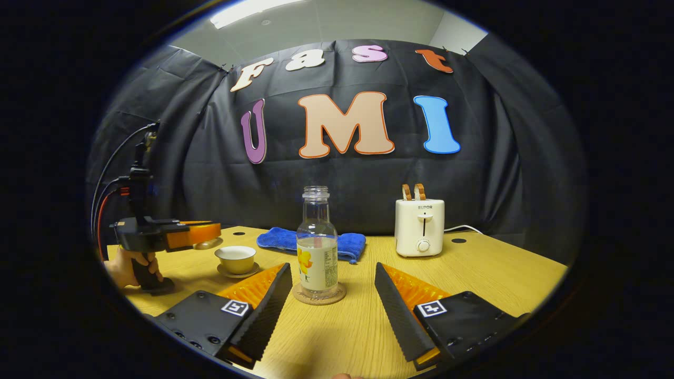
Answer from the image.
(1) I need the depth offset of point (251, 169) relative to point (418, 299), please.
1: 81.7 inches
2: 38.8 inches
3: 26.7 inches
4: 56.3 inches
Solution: 3
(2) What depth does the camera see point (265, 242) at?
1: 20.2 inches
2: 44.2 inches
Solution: 1
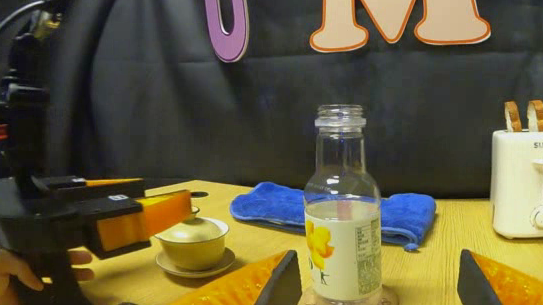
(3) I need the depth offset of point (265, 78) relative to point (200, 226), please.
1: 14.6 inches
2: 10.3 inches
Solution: 1
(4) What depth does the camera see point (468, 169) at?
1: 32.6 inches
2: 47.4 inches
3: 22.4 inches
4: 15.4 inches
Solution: 3
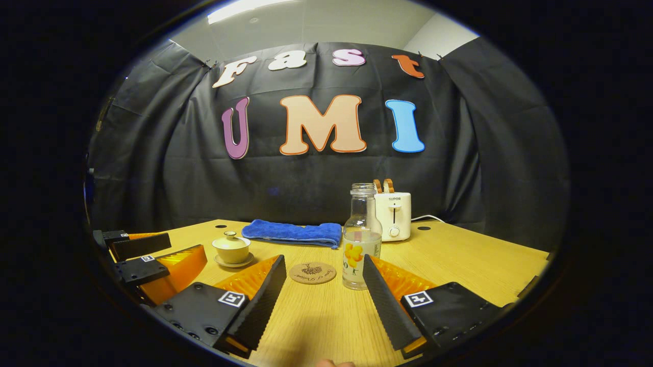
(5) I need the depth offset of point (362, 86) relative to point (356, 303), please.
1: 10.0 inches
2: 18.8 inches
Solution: 2
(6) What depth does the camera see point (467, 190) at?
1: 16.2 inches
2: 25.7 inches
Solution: 2
